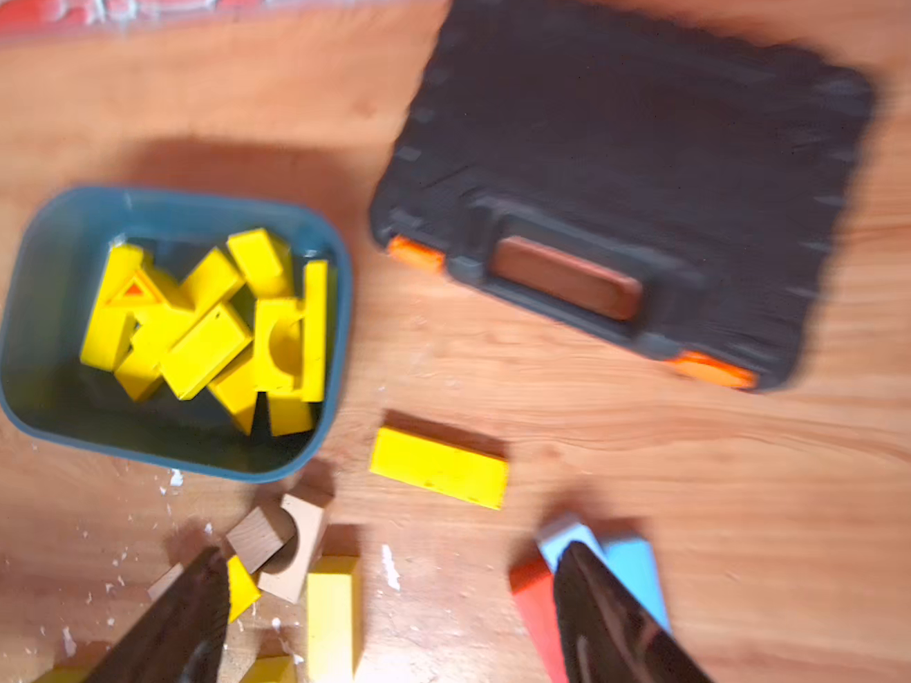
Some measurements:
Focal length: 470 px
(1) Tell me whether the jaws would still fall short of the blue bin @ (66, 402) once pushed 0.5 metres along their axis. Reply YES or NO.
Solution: NO
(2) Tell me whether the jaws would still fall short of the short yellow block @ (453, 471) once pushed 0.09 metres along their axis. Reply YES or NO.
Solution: YES
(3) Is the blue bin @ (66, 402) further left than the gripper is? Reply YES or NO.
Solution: YES
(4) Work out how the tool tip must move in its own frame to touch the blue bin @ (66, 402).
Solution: 0.252 metres to the left, 0.130 metres down, 0.219 metres forward
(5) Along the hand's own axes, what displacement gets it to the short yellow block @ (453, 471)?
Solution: 0.036 metres to the right, 0.147 metres down, 0.174 metres forward
